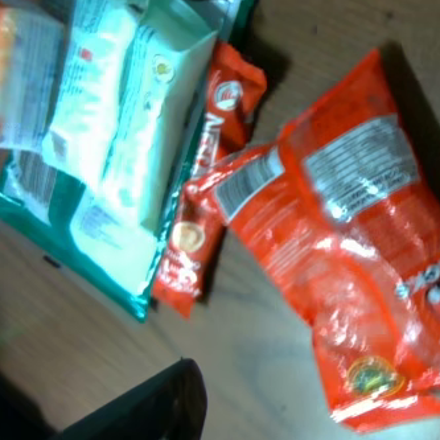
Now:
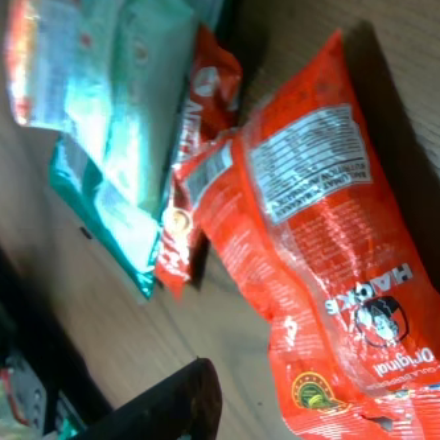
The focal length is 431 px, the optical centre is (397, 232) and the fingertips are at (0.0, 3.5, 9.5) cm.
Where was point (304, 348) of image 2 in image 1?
[360, 336]
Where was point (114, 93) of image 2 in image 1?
[120, 108]
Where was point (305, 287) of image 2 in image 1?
[370, 278]
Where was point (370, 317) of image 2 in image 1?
out of view
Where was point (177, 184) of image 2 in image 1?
[188, 198]
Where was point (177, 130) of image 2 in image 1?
[185, 144]
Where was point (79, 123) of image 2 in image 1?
[69, 142]
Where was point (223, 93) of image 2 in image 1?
[245, 106]
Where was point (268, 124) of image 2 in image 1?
[323, 134]
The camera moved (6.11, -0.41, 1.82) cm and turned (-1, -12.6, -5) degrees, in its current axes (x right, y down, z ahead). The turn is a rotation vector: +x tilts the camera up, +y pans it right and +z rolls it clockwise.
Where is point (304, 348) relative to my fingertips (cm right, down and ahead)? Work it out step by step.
Same point in image 1: (360, 336)
Lens distortion: small
Corrected for the turn = (360, 336) rotated by (1, 12.6, 5) degrees = (446, 329)
Parallax in x = 446 − 304 = 142 px
Pixels from centre = 446 − 397 = 49 px
Depth = (focal length × move right − pixels from centre × move ahead) ÷ parallax = (431 × 6.11 − 49 × 1.82) ÷ 142 = (2633.41 − 89.18) ÷ 142 = 2544.23 ÷ 142 = 17.9 cm
Right of the camera = (x − centre x) × depth ÷ focal length = (304 − 397) × 17.9 ÷ 431 = -3.9 cm
Down from the camera = (y − centre y) × depth ÷ focal length = (348 − 232) × 17.9 ÷ 431 = 4.8 cm
From the fingertips = (right, down, depth) − fingertips = (-3.9, 4.8, 17.9) − (0.0, 3.5, 9.5) = (-3.9, 1.3, 8.4) cm
Between the fingers? no
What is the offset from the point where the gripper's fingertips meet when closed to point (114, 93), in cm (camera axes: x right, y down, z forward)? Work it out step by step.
Same point in image 1: (120, 108)
Lens distortion: small
Corrected for the turn = (120, 108) rotated by (1, 12.6, 5) degrees = (248, 95)
Parallax in x = 248 − 114 = 134 px
Pixels from centre = 248 − 397 = -149 px
Depth = (focal length × move right − pixels from centre × move ahead) ÷ parallax = (431 × 6.11 − (-149) × 1.82) ÷ 134 = (2633.41 − (-271.18)) ÷ 134 = 2904.59 ÷ 134 = 21.7 cm
Right of the camera ≈ -14.5 cm
Down from the camera ≈ -7.1 cm
From the fingertips = (right, down, depth) − fingertips = (-14.5, -7.1, 21.7) − (0.0, 3.5, 9.5) = (-14.5, -10.6, 12.2) cm
Between the fingers? no
